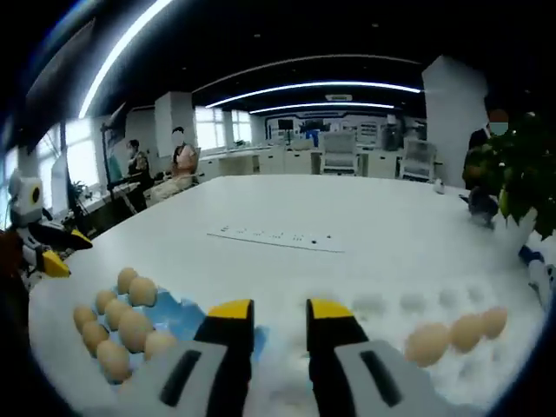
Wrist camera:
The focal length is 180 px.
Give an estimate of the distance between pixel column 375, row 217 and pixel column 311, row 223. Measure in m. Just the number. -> 0.160
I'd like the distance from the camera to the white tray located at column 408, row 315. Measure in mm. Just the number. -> 152
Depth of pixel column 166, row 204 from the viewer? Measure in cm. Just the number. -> 63.4
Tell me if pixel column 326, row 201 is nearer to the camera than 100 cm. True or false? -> true
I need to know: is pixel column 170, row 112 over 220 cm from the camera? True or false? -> true
